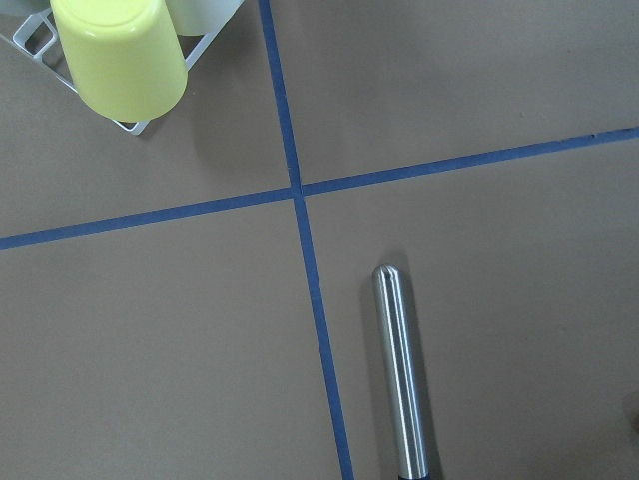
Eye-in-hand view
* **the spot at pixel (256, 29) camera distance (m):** 0.404
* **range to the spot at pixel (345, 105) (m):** 0.403
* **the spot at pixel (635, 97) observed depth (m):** 0.407
